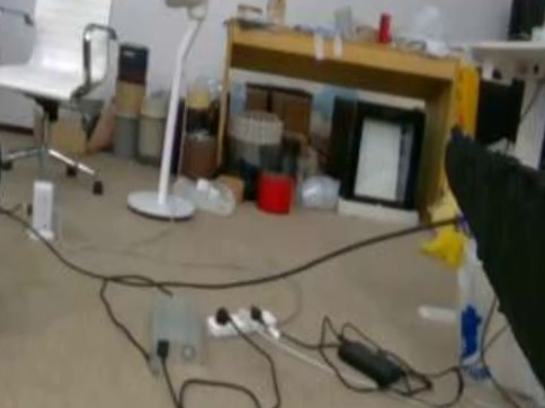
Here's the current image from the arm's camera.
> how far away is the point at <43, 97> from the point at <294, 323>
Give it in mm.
1353
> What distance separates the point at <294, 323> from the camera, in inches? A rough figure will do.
70
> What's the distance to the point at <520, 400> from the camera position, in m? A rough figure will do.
1.60
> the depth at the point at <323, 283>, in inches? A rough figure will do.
85
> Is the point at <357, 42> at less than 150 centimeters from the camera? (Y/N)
N
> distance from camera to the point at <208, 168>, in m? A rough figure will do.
3.14
